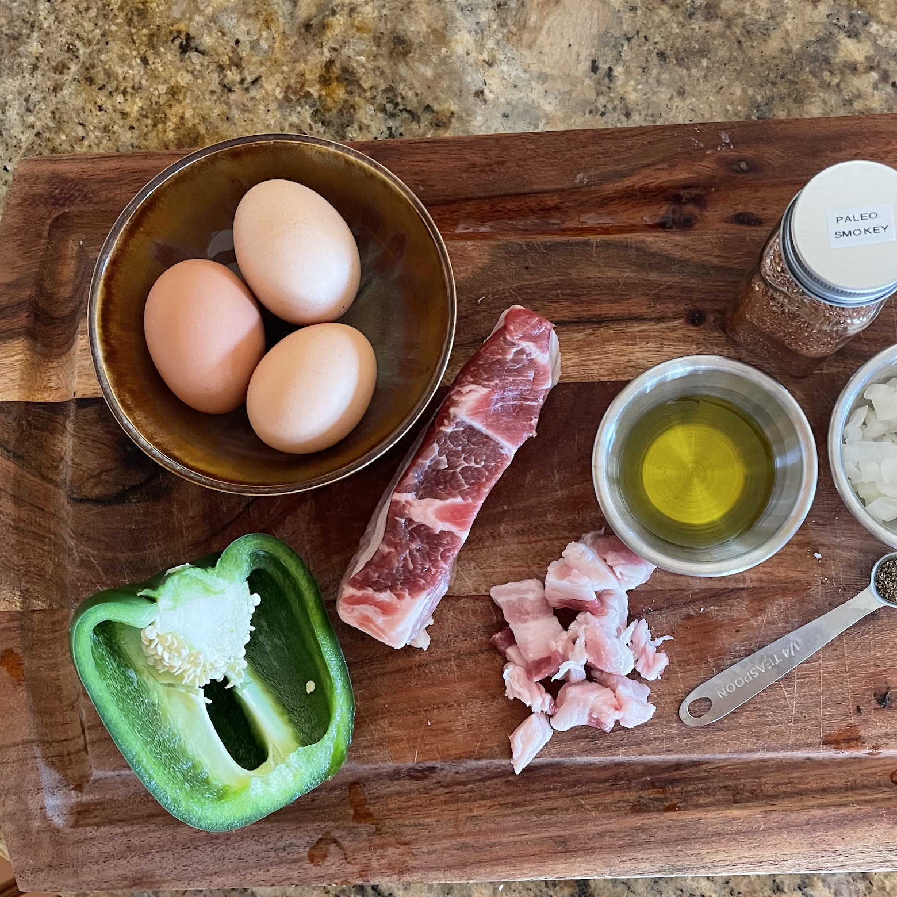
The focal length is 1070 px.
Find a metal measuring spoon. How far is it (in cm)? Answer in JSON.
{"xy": [788, 653], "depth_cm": 43.3}
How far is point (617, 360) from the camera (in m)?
0.446
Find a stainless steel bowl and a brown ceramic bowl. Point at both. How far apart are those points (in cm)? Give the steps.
Stainless steel bowl: pixel (771, 425), depth ≈ 43.1 cm
Brown ceramic bowl: pixel (208, 233), depth ≈ 42.3 cm
Difference across the image ≈ 23.7 cm
Depth difference = 43.1 - 42.3 = 0.8 cm
Total distance = √(difference across the image² + depth difference²) = √(23.7² + 0.8²) = 23.7 cm
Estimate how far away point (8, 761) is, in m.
0.437
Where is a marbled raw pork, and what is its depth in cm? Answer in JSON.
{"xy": [449, 480], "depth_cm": 42.3}
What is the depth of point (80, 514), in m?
0.445
